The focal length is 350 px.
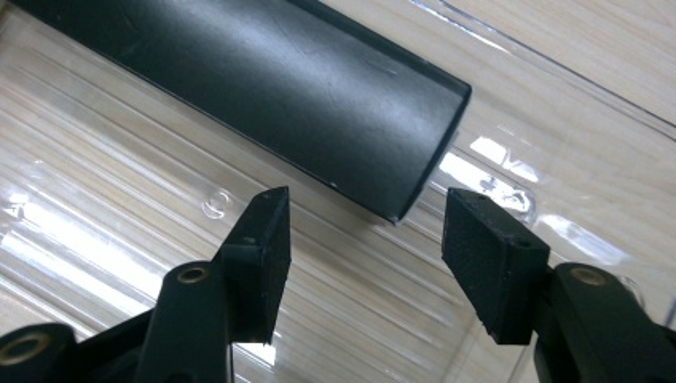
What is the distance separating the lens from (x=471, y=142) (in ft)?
0.536

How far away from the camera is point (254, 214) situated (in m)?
0.084

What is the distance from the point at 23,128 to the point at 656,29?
309 millimetres

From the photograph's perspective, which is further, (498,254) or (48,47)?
(48,47)

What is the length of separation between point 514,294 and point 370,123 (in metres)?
0.066

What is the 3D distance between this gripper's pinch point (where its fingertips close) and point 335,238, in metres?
0.047

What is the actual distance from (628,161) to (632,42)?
61 mm

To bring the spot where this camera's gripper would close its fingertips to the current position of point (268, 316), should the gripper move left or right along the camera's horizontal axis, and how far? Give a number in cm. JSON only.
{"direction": "left", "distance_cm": 2.4}

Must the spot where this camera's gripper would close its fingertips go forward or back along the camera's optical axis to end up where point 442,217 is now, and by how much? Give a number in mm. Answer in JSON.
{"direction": "forward", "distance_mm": 46}

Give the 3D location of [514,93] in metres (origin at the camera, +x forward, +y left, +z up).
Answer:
(0.167, -0.086, 0.047)

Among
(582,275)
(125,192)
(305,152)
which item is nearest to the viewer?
(582,275)

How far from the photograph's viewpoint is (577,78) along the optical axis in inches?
6.66

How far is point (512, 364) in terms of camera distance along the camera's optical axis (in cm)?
15.2

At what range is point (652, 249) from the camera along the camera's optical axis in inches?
6.29

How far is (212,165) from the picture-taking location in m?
0.158

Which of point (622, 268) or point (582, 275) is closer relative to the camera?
point (582, 275)

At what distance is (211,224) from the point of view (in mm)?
155

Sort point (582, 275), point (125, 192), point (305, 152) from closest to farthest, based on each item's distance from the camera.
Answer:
1. point (582, 275)
2. point (305, 152)
3. point (125, 192)

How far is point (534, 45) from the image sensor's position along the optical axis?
0.560 feet

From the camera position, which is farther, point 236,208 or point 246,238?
point 236,208

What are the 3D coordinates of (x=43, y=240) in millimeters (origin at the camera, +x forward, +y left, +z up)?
(152, 130, -22)

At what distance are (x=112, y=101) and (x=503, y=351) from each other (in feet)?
0.692

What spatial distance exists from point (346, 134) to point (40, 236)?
0.145m

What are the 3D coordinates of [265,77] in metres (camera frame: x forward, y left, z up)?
(0.119, 0.025, 0.039)

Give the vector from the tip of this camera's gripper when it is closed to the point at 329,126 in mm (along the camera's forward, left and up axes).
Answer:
(4, 12, 28)

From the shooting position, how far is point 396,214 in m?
0.111

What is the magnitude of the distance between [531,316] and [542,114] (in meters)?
0.127
